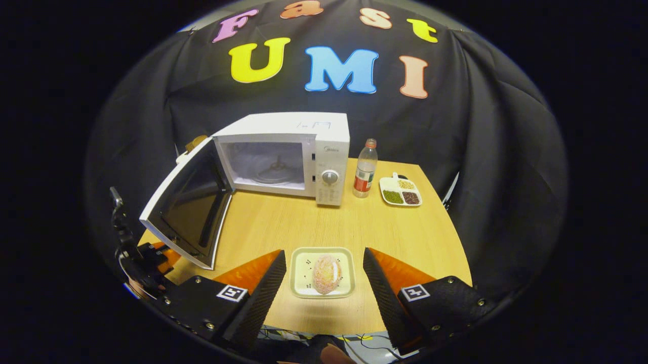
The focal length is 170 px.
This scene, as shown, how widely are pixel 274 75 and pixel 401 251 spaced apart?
895mm

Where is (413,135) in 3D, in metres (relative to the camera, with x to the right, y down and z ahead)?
(0.454, -0.289, 0.703)

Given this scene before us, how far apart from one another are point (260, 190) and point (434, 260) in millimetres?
596

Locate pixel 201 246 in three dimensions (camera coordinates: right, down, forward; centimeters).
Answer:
(-27.9, 15.8, 26.2)

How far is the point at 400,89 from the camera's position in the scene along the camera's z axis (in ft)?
1.871

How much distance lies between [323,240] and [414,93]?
2.672ft

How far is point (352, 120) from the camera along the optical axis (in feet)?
2.255

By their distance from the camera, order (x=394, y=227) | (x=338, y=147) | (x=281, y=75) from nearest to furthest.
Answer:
(x=338, y=147) < (x=394, y=227) < (x=281, y=75)

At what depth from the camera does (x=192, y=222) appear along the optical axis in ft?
0.828

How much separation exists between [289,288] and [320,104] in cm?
76.4

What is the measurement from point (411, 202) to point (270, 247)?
18.69 inches

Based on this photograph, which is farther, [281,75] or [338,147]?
[281,75]

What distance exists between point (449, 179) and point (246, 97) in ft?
4.129

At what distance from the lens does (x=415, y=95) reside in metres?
0.576

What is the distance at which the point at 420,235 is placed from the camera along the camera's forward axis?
40.9 cm

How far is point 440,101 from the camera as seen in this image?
1.868 ft

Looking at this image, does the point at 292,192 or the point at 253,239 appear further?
the point at 292,192

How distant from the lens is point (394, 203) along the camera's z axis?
503 millimetres

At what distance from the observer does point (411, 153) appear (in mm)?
764

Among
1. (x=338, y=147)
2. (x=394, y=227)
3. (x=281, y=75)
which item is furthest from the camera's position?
(x=281, y=75)

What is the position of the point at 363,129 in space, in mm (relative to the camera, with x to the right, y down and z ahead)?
(183, -303, 709)

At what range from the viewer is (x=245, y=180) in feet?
1.680

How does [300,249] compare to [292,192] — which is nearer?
[300,249]
